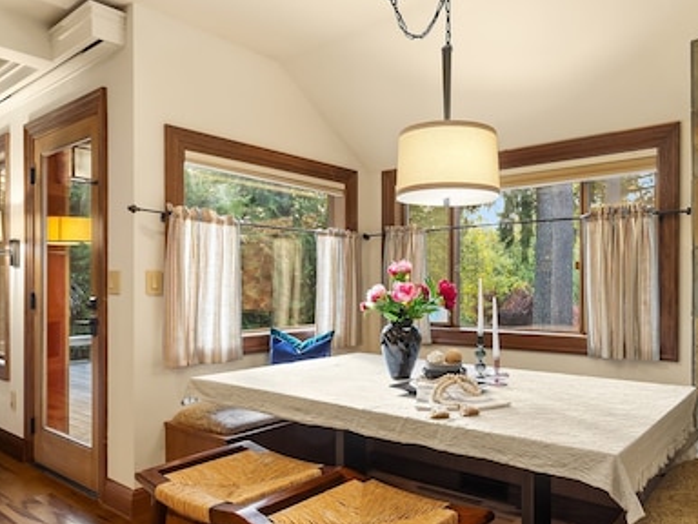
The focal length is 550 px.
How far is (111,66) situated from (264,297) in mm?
1509

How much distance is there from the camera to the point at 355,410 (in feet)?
5.87

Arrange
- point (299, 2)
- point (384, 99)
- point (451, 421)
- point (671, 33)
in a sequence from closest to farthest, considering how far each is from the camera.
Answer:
point (451, 421), point (671, 33), point (299, 2), point (384, 99)

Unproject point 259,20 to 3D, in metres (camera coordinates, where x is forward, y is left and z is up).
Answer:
(3.20, 0.45, 1.27)

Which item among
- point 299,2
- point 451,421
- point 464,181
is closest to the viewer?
point 451,421

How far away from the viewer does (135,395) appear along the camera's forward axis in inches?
116

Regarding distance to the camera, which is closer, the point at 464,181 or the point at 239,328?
the point at 464,181

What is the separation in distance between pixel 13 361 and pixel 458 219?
124 inches

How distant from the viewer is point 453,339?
370cm

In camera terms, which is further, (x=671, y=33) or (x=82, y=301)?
(x=82, y=301)

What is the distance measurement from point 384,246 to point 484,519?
2.71 metres

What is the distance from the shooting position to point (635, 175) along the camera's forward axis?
291cm

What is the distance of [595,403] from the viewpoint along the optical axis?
1.74 m

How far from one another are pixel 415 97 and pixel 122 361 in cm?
222

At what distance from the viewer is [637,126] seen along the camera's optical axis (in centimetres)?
283

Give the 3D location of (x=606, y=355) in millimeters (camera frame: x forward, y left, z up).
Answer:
(2832, -1416, -513)

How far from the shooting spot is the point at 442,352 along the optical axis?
7.27ft

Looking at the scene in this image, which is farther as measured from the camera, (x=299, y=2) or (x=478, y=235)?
(x=478, y=235)

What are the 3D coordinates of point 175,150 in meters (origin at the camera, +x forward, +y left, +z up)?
(3.15, 0.88, 0.57)

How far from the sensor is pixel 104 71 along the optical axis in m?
3.26

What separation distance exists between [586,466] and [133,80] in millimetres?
2769

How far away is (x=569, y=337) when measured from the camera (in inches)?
122

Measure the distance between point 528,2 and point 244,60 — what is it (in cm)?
170
